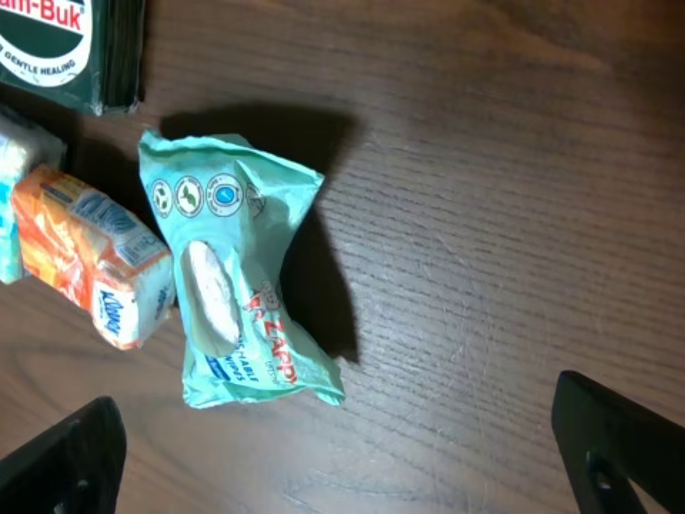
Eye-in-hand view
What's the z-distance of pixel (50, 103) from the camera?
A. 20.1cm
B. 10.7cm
A.
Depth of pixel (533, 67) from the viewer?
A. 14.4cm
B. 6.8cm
A.
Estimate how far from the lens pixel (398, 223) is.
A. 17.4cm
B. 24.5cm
A.
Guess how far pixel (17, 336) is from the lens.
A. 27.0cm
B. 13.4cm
A.
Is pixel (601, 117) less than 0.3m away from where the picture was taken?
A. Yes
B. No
A.
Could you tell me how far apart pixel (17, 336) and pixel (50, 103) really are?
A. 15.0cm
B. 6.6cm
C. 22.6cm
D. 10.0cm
A.
